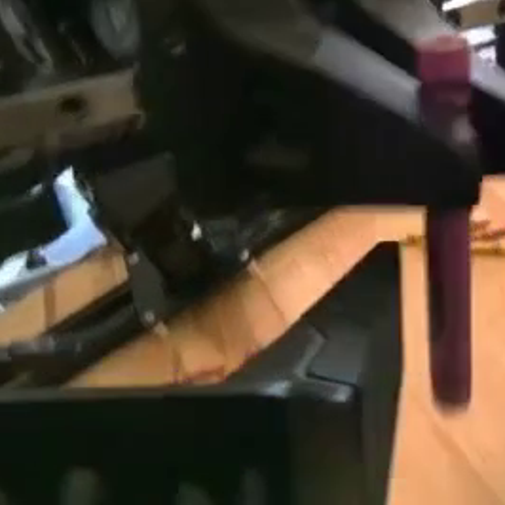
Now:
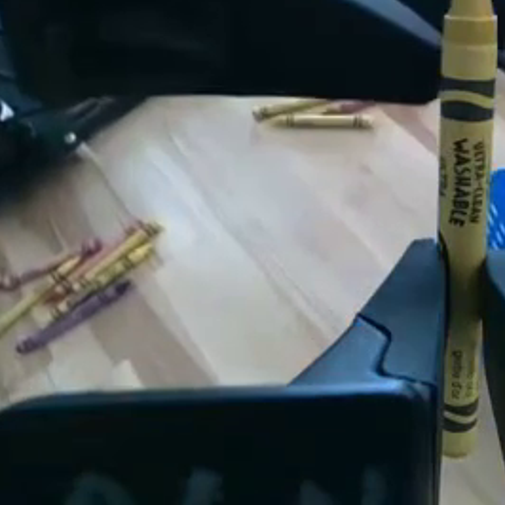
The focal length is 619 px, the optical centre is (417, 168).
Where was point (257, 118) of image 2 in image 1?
[403, 244]
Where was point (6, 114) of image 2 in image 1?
[196, 233]
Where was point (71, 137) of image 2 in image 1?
[244, 255]
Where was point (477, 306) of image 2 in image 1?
on the gripper
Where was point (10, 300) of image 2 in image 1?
hidden
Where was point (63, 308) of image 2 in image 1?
hidden
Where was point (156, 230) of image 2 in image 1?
hidden
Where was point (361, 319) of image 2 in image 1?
on the gripper
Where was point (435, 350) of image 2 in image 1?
on the gripper
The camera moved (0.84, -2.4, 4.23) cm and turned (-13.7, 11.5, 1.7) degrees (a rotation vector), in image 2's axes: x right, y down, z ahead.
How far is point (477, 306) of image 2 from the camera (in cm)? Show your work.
In image 1: it moves with the camera, so can't triangulate
Depth by eye ≈ 10.1 cm
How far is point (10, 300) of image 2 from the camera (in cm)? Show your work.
In image 1: hidden, so can't triangulate
Depth by eye ≈ 48.3 cm
